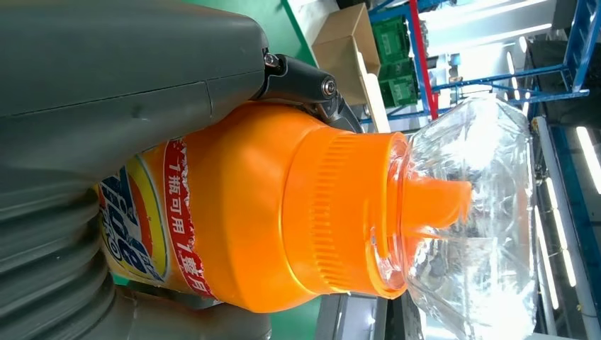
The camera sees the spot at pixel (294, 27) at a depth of 61 cm.
